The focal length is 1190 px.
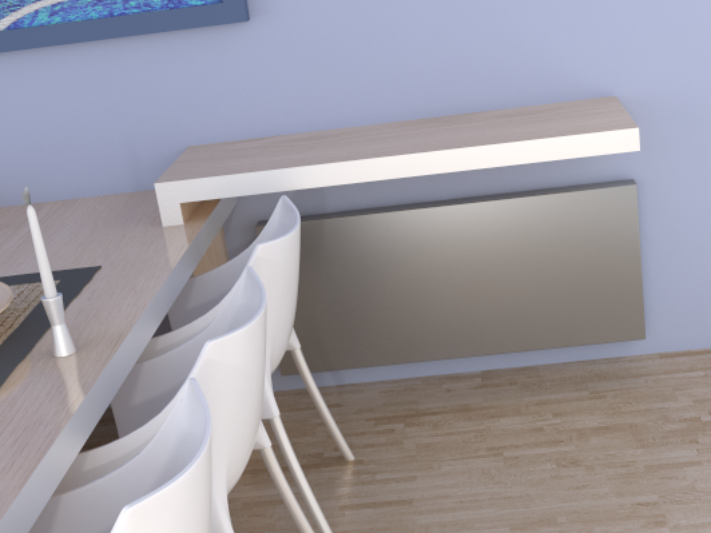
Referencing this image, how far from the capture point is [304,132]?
11.9 ft

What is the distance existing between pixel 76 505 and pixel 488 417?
166 cm

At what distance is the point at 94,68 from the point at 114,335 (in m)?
1.39

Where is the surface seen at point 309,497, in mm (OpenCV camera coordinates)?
(-112, 563, 2869)

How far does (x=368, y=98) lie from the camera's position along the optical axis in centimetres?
358

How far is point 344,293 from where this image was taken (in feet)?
12.1

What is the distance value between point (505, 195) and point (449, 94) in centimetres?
35

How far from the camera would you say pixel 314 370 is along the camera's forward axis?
3780 mm

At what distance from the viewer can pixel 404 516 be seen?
9.88 ft

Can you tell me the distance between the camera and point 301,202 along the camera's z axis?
3692 mm

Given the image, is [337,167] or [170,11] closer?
[337,167]

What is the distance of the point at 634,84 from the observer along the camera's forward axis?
3.50m

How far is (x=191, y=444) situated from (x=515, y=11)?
6.39 ft

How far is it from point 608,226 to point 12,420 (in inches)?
80.1

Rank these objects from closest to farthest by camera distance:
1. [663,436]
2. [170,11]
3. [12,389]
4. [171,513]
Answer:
[171,513]
[12,389]
[663,436]
[170,11]

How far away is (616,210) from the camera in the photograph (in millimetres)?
3543

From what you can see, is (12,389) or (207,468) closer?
(207,468)

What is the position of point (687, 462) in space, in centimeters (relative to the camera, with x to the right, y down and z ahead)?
(87, 52, 306)

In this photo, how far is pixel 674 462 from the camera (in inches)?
121

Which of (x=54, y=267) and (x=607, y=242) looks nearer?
(x=54, y=267)

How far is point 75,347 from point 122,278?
44 cm

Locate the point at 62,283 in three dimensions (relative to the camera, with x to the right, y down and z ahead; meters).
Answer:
(-0.70, 0.04, 2.86)

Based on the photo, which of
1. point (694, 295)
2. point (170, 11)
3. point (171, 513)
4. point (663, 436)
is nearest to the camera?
point (171, 513)
